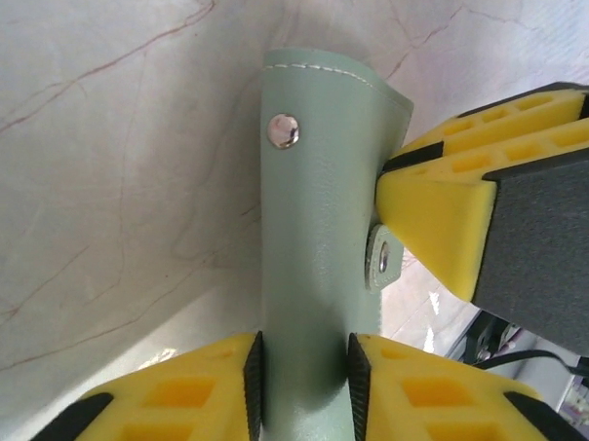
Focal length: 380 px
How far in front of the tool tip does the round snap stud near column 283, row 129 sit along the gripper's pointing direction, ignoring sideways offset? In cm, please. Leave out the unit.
0.6
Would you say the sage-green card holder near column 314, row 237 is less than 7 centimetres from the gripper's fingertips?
yes
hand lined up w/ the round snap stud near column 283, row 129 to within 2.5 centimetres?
no
